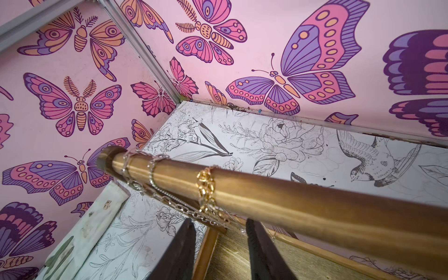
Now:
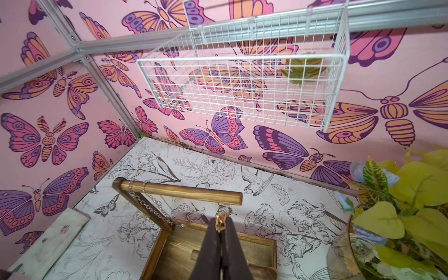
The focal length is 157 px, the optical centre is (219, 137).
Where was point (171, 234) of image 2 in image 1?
[223, 235]
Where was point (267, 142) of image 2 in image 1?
[421, 75]
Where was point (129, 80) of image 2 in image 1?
[155, 15]
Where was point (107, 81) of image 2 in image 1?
[133, 27]
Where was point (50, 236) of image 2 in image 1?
[95, 210]
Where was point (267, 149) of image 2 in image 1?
[412, 94]
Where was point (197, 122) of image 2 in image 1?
[255, 63]
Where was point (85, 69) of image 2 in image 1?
[106, 12]
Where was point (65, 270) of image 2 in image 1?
[106, 253]
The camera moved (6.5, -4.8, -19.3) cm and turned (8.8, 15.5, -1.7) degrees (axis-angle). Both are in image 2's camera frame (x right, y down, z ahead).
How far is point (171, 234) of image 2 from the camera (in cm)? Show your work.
Same point in image 1: (223, 235)
Lens distortion: small, but non-square pixels can throw off triangulation
Depth by eye ≈ 44.8 cm
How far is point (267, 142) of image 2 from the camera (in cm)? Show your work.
Same point in image 1: (421, 75)
Lens distortion: small
Without the rotation = (421, 75) rotated by (-8.8, -15.5, 1.7) degrees = (332, 116)
Disparity in x = 332 − 267 = 65 px
Pixels from centre = 332 − 219 = 113 px
Depth = (focal length × move right − pixels from centre × move ahead) ÷ disparity = (157 × 6.5 − 113 × (-19.3)) ÷ 65 = (1020.5 − (-2180.9)) ÷ 65 = 3201.4 ÷ 65 = 49.3 cm
